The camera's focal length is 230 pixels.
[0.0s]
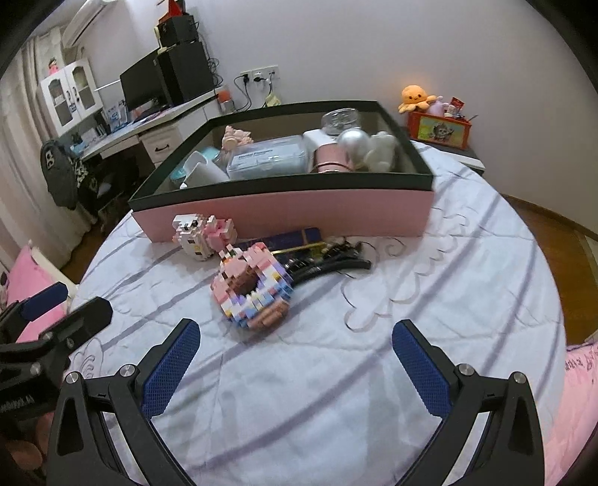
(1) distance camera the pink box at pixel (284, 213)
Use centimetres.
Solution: around 17.8 cm
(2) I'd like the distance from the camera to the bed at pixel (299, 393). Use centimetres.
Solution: around 11.7 cm
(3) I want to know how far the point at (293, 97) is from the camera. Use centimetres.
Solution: around 113.2 cm
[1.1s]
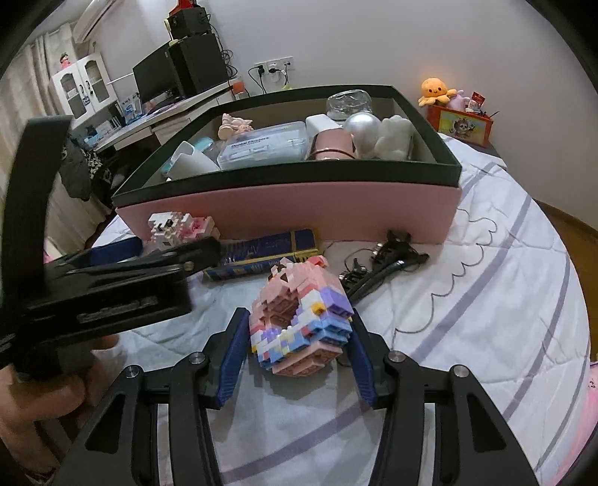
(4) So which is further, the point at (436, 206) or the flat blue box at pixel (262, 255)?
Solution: the flat blue box at pixel (262, 255)
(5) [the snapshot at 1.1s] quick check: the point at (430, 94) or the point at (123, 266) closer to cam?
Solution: the point at (123, 266)
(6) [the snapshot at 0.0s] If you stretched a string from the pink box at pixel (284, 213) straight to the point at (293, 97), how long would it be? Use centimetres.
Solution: around 131.5 cm
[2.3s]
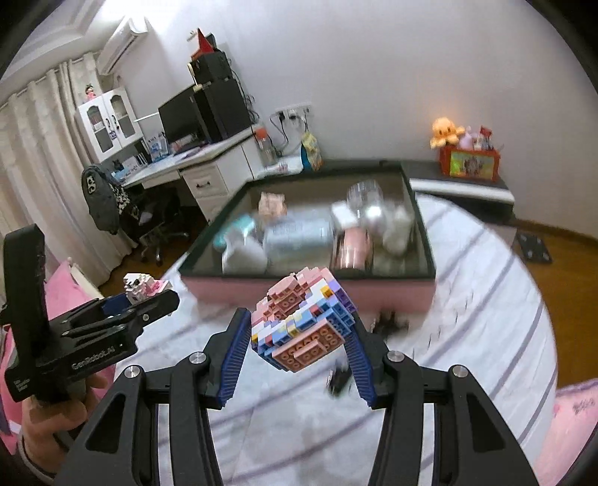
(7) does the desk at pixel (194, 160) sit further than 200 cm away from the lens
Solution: no
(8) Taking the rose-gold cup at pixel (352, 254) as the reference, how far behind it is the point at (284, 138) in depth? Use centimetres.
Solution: around 115.4 cm
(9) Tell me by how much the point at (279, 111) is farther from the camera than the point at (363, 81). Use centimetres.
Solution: around 31.3 cm
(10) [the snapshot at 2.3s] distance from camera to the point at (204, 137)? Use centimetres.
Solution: around 140.1 cm
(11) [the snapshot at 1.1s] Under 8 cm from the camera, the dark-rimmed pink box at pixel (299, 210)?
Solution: no
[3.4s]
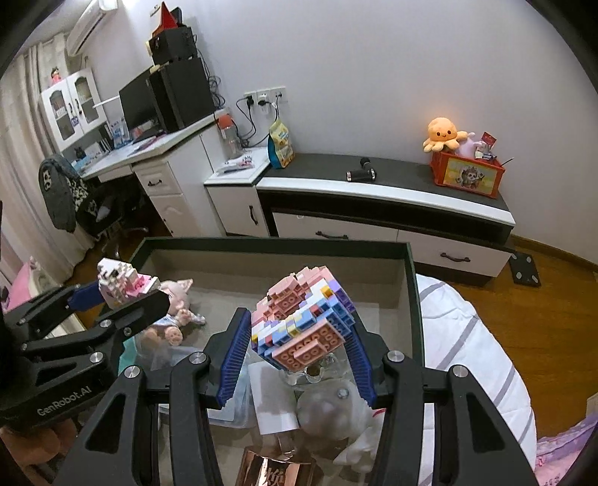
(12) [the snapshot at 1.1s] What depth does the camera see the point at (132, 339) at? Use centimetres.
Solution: around 13.0 cm
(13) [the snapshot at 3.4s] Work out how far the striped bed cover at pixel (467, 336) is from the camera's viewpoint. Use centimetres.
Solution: around 15.2 cm
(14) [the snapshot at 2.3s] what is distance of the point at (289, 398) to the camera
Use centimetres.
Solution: around 17.1 cm
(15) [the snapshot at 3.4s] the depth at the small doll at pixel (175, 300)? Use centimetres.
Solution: around 19.4 cm
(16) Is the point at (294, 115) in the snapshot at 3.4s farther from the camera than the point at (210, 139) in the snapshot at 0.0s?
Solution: yes
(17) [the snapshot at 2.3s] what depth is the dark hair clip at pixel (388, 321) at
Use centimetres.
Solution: around 19.5 cm
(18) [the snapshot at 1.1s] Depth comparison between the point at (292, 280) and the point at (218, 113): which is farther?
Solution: the point at (218, 113)
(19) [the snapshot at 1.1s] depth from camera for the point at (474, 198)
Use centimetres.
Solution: around 15.0 cm
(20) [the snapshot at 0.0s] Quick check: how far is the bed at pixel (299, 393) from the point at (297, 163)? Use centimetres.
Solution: around 21.1 cm
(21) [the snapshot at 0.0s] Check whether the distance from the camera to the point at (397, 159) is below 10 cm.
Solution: no
